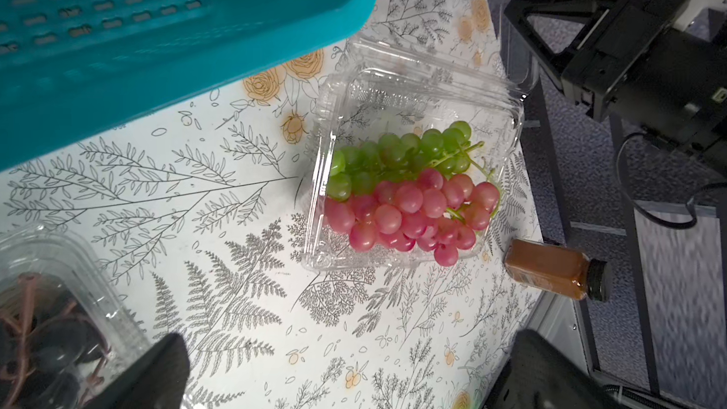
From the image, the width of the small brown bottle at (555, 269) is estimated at five centimetres.
